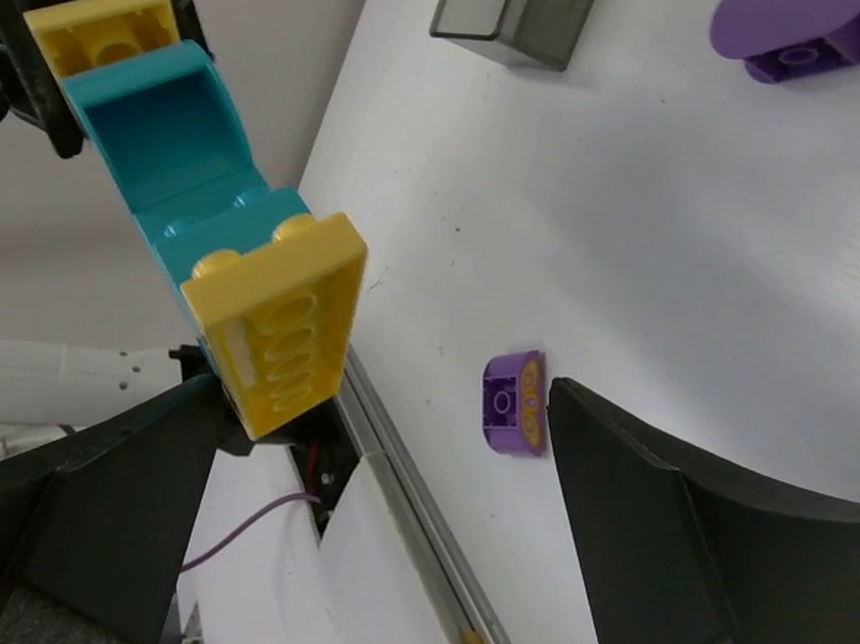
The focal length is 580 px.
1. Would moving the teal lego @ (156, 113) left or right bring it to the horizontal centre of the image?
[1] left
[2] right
[2] right
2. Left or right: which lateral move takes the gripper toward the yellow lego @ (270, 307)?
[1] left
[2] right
[1] left
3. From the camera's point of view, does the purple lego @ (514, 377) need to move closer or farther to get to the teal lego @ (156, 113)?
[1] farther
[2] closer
[2] closer
